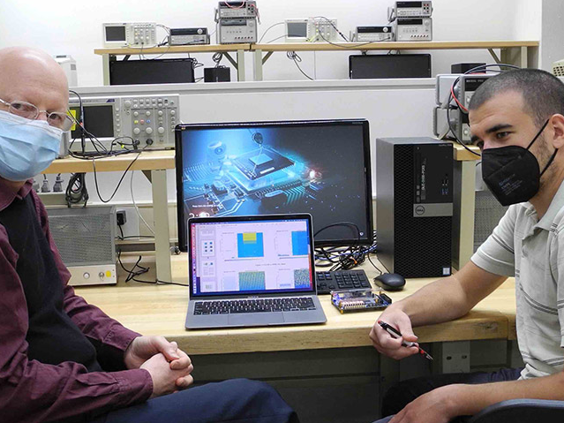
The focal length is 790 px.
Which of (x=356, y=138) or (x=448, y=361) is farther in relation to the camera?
(x=356, y=138)

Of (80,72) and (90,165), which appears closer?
(90,165)

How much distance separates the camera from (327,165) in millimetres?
2284

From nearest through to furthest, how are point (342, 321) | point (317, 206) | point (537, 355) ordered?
point (537, 355) → point (342, 321) → point (317, 206)

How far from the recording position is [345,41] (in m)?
6.40

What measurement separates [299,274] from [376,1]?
5.38 metres

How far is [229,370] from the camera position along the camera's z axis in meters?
2.35

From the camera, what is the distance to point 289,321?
180 centimetres

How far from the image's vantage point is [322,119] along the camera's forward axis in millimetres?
2529

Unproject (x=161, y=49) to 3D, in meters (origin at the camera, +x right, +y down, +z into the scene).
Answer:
(-0.87, -1.18, 5.82)

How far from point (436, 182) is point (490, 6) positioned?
17.6 feet

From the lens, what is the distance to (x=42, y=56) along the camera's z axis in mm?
1445

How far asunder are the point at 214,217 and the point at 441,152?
626 mm

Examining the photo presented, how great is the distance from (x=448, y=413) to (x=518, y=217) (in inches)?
18.6

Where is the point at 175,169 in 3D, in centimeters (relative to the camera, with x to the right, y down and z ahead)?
(-30, -12, 223)

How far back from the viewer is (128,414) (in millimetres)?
1359

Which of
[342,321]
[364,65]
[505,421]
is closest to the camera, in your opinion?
[505,421]

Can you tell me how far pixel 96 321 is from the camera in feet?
5.51

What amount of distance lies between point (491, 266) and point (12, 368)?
1.05 meters

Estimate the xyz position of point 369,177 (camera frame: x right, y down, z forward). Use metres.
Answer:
(0.25, -0.10, 2.28)

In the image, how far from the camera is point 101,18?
267 inches

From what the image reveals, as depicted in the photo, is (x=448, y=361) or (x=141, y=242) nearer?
(x=448, y=361)

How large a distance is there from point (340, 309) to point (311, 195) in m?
0.49
